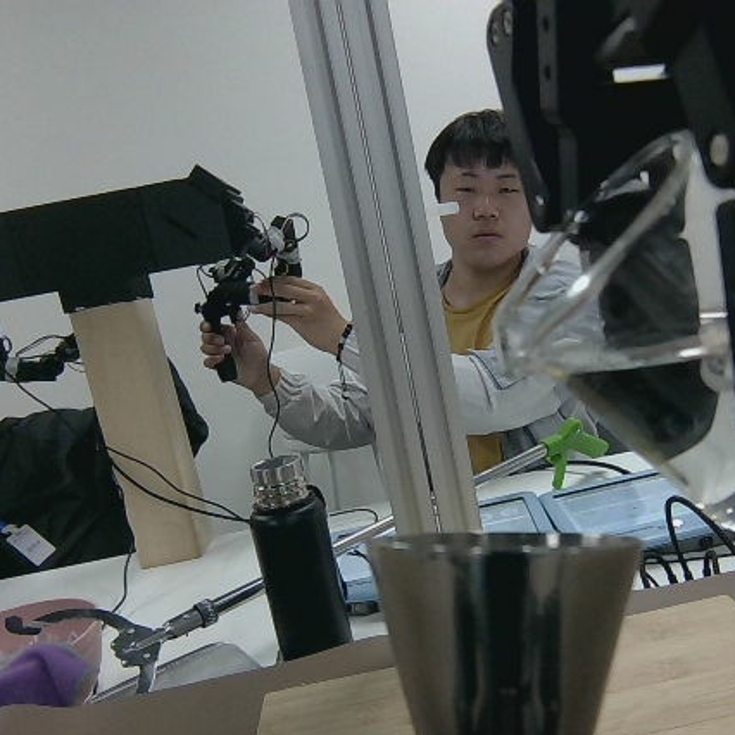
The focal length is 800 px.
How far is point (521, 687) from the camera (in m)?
0.115
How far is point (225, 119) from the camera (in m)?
2.318
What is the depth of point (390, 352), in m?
0.551
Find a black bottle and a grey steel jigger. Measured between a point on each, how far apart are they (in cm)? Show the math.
Black bottle: at (295, 556), depth ~ 73.1 cm
Grey steel jigger: at (502, 621), depth ~ 11.4 cm
Offset across the image ~ 17.1 cm
Depth offset = 73.1 - 11.4 = 61.7 cm
Total distance = sqrt(offset across the image**2 + depth offset**2) = sqrt(17.1**2 + 61.7**2) = 64.0 cm
